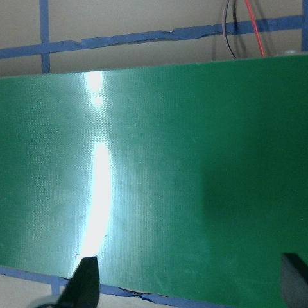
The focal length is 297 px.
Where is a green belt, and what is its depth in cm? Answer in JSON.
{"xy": [97, 186], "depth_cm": 21.0}
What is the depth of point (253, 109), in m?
0.17
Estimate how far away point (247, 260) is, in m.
0.18
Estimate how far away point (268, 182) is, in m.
0.17
